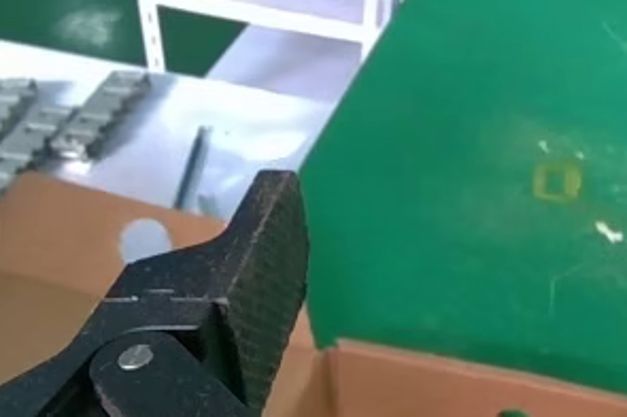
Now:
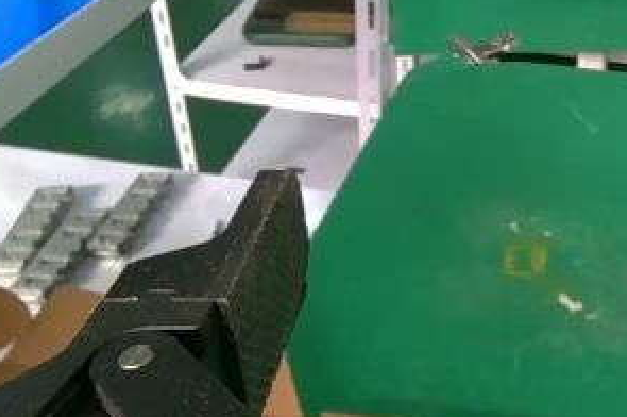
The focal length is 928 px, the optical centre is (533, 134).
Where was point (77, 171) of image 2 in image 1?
[41, 65]
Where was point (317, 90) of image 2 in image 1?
[302, 7]
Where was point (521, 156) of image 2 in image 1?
[549, 71]
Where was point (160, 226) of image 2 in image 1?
[135, 129]
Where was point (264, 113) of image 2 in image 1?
[243, 29]
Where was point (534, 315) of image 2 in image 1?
[569, 244]
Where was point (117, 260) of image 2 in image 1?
[85, 163]
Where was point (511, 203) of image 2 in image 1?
[539, 120]
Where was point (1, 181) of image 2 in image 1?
out of view
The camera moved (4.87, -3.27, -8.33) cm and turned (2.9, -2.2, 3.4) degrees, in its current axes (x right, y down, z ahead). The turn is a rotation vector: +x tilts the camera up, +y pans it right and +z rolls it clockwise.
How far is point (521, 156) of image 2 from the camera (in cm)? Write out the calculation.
Match in image 1: (549, 71)
Lens distortion: small
Corrected for the turn = (549, 71) rotated by (-2.9, 2.2, -3.4) degrees = (582, 116)
Parallax in x = 582 - 521 = 61 px
Pixels from centre = 582 - 533 = 49 px
Depth = (focal length · move right - pixels from centre · move ahead) / parallax = (928 · 4.87 - 49 · (-8.33)) / 61 = (4519.36 - (-408.17)) / 61 = 4927.53 / 61 = 80.8 cm
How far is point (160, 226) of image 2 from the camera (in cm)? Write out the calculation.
Match in image 1: (135, 129)
Lens distortion: small
Corrected for the turn = (135, 129) rotated by (-2.9, 2.2, -3.4) degrees = (178, 198)
Parallax in y = 198 - 226 = -28 px
Pixels from centre = 198 - 134 = 64 px
Depth = (focal length · move down - pixels from centre · move ahead) / parallax = (928 · (-3.27) - 64 · (-8.33)) / (-28) = (-3034.56 - (-533.12)) / (-28) = -2501.44 / (-28) = 89.3 cm
